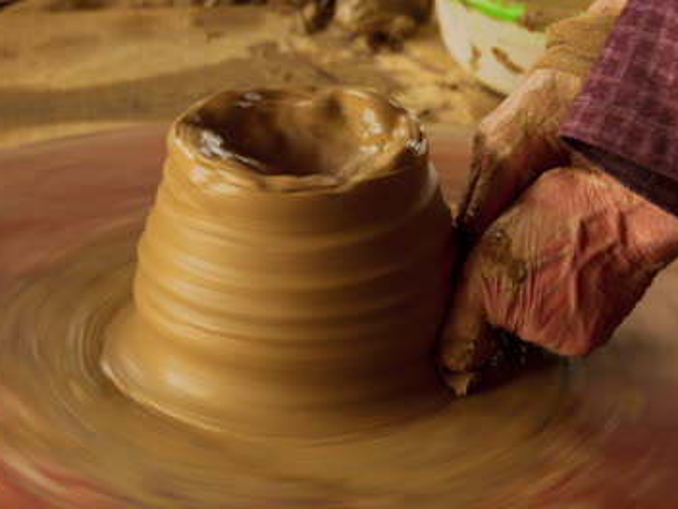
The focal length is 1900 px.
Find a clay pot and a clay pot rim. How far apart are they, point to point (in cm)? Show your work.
Clay pot: pixel (289, 267), depth ~ 104.8 cm
Clay pot rim: pixel (257, 182), depth ~ 104.5 cm
Offset in the image plane ~ 5.0 cm
Depth offset = 104.8 - 104.5 = 0.3 cm
Straight-line distance = sqrt(offset in the image plane**2 + depth offset**2) = sqrt(5.0**2 + 0.3**2) = 5.0 cm
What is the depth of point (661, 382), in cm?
112.0
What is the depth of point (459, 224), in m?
1.134
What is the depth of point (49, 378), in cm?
111.3
